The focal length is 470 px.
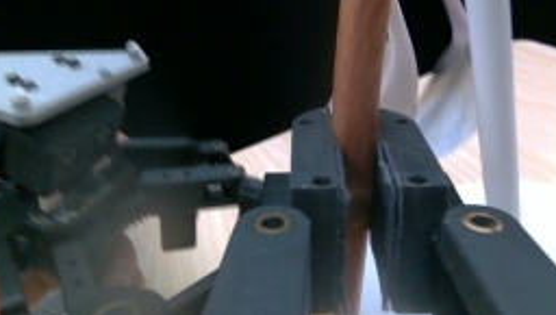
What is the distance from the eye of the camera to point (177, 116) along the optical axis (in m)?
1.173

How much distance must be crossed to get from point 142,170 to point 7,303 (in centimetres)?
7.9

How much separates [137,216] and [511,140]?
7.39 inches

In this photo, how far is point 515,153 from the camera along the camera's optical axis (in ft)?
0.789

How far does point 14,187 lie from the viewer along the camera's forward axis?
0.649 ft

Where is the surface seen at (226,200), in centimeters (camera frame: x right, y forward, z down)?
(-2.4, 22.9, 2.0)

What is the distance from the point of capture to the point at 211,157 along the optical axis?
242 millimetres

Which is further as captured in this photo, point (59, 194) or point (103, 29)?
point (103, 29)

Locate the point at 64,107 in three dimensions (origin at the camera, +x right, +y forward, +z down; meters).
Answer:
(-0.084, 0.190, -0.020)

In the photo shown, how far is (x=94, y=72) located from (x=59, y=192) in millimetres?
51

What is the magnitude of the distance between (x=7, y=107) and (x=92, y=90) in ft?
0.111

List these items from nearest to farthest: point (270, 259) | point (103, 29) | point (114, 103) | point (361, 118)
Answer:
point (270, 259) → point (361, 118) → point (114, 103) → point (103, 29)

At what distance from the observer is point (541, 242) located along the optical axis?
30.6cm

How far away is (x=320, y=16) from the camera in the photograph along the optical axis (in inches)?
47.35

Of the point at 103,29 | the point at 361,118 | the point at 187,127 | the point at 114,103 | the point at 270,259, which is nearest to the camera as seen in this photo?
the point at 270,259

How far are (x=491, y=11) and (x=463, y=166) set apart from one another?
0.238 meters

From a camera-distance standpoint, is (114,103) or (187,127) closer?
(114,103)

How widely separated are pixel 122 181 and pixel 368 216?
149 mm

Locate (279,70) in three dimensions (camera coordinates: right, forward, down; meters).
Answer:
(0.004, 1.218, -0.227)

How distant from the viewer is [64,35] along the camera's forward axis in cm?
106.3

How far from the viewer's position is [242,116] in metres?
1.234

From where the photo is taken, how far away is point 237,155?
541mm

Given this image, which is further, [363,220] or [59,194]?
[59,194]
